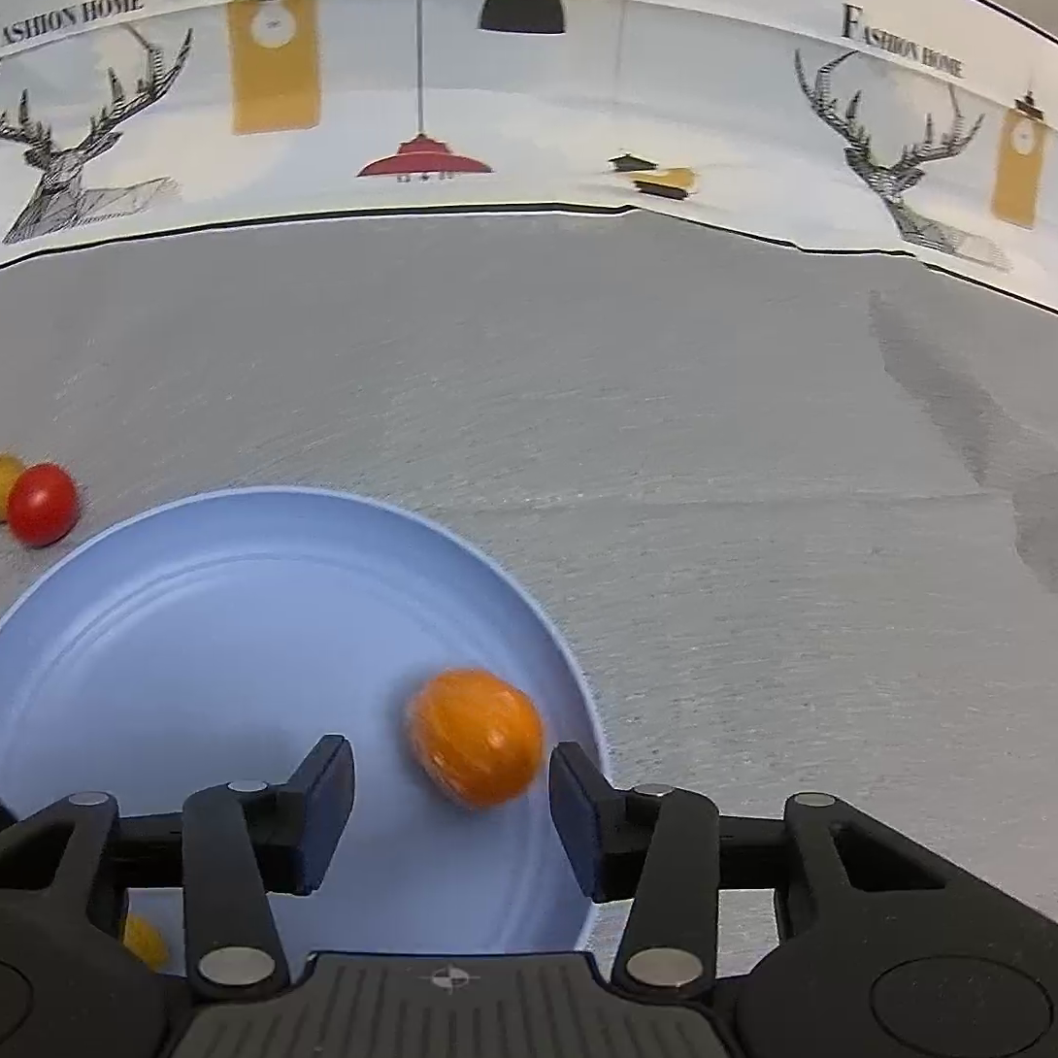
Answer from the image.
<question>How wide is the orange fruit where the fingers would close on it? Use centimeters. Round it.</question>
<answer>4</answer>
